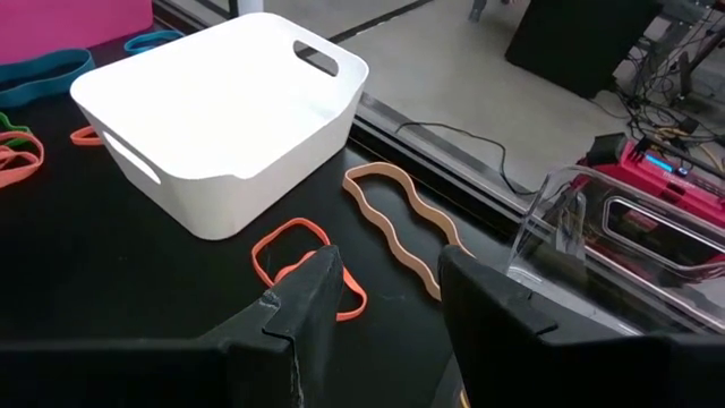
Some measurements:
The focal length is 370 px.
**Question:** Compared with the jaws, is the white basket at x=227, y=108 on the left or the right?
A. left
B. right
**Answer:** A. left

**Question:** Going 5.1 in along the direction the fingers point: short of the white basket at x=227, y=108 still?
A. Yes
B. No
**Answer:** A. Yes

